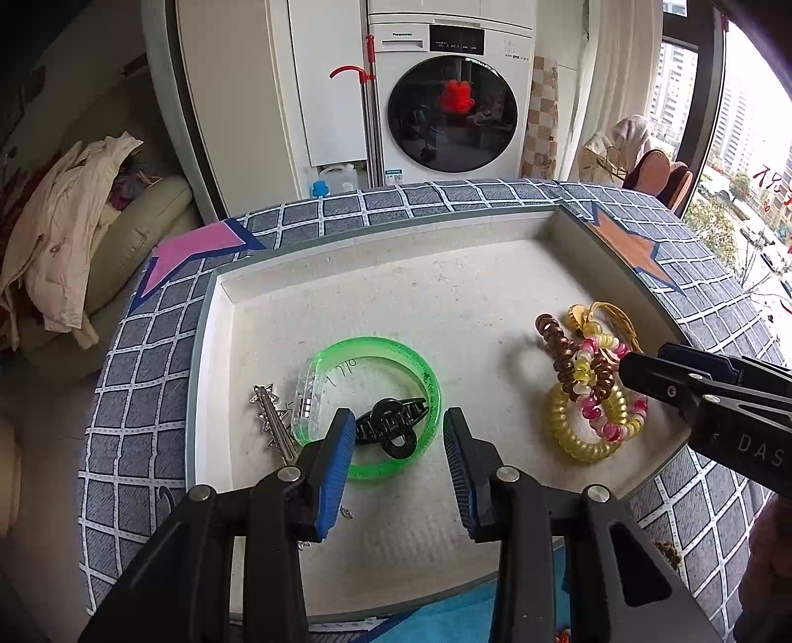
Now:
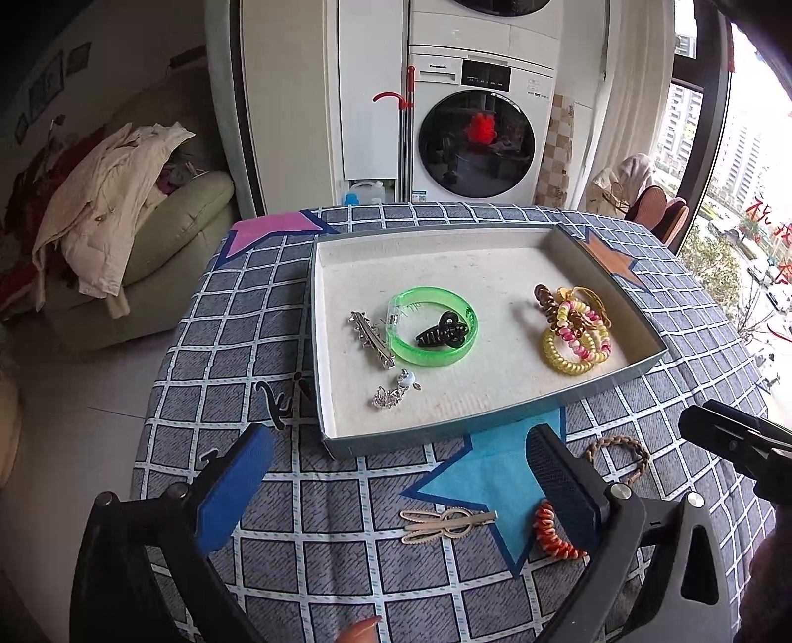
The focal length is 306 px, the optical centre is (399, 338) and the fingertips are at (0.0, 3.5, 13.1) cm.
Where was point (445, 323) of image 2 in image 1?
[381, 415]
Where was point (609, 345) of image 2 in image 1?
[644, 400]
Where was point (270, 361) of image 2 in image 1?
[169, 458]
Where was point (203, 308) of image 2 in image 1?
[113, 374]
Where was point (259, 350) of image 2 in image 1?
[159, 440]
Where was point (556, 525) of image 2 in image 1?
out of view
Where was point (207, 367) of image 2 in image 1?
[116, 459]
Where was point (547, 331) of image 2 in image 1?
[556, 392]
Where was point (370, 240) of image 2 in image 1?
[291, 258]
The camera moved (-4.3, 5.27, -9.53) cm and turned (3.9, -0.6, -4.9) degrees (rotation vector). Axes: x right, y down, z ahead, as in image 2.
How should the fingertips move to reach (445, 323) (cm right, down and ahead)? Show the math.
Same point in image 1: (381, 415)
Lens distortion: small
Without the rotation = (381, 415) rotated by (-3.9, 0.6, 4.9) degrees = (376, 436)
Disparity in y = 436 - 323 = 113 px
Pixels from centre = 436 - 338 = 98 px
Depth = (focal length · move down - pixels from centre · move ahead) / disparity = (306 · 5.27 - 98 · (-9.53)) / 113 = (1612.62 - (-933.94)) / 113 = 2546.56 / 113 = 22.5 cm
Right of the camera = (x - centre x) · depth / focal length = (445 - 399) · 22.5 / 306 = 3.4 cm
Down from the camera = (y - centre y) · depth / focal length = (323 - 338) · 22.5 / 306 = -1.1 cm
Offset = (right, down, depth) - fingertips = (3.4, -1.1, 22.5) - (0.0, 3.5, 13.1) = (3.4, -4.6, 9.4) cm
Is that point where the fingertips would close? no
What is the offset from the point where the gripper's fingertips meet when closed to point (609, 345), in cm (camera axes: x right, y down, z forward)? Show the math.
Same point in image 1: (644, 400)
Lens distortion: too large to triangulate
Depth by eye ≈ 22.7 cm
Right of the camera ≈ 18.7 cm
Down from the camera ≈ 0.6 cm
Offset = (right, down, depth) - fingertips = (18.7, 0.6, 22.7) - (0.0, 3.5, 13.1) = (18.7, -2.9, 9.6) cm
Is that point where the fingertips would close? no
